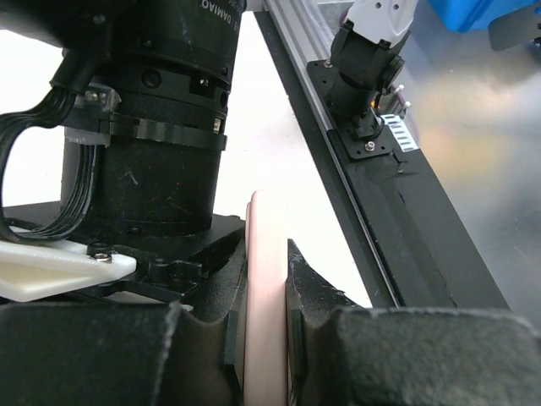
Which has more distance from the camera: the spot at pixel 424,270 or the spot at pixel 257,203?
spot at pixel 424,270
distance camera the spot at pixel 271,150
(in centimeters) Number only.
46.7
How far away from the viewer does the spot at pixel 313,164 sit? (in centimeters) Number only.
46.6
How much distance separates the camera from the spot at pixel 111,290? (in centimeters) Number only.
9.2
